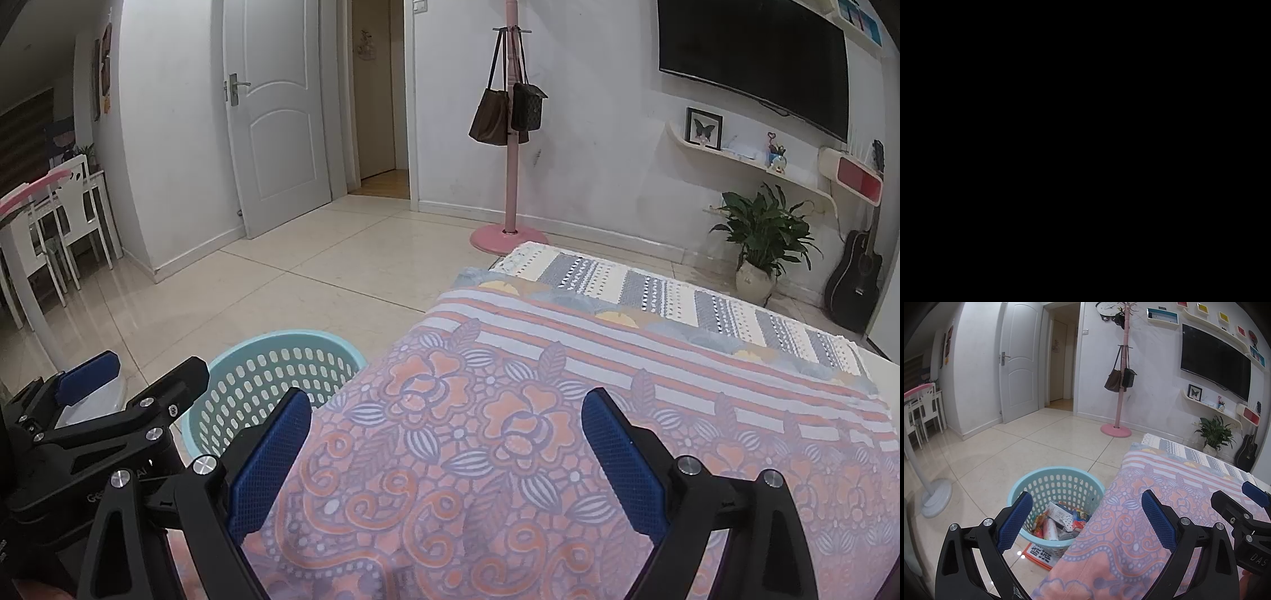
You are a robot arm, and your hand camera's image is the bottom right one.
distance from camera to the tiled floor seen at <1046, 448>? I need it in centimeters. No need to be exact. 122
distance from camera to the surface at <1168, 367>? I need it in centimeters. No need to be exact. 122
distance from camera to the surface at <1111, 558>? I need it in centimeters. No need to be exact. 17
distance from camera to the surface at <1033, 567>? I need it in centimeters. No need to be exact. 40
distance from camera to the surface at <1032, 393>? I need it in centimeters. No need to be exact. 205
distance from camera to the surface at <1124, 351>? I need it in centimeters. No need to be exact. 116
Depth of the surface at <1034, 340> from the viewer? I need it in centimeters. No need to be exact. 159
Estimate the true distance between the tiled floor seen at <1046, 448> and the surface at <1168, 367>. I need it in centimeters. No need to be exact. 162
